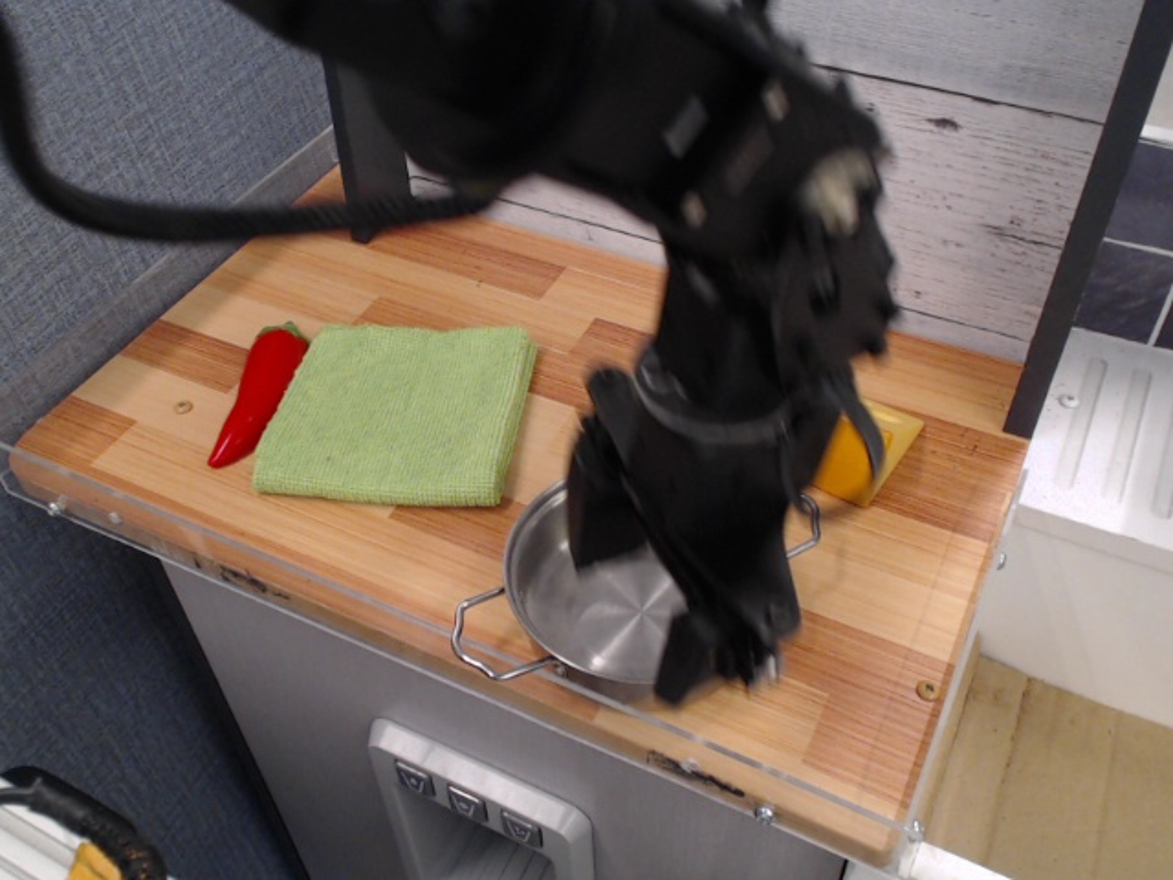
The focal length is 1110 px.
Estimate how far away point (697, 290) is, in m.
0.245
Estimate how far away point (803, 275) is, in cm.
22.1
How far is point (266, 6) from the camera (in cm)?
12.9
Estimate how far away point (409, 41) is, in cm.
13.9
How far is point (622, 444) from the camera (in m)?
0.312
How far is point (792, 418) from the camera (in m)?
0.276
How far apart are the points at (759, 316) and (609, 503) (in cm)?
11.8
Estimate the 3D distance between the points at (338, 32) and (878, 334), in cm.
16.1
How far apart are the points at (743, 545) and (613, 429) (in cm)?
5.1
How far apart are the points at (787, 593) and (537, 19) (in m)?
0.178
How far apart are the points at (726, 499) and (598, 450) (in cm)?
5.2
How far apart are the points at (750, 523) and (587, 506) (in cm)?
5.9
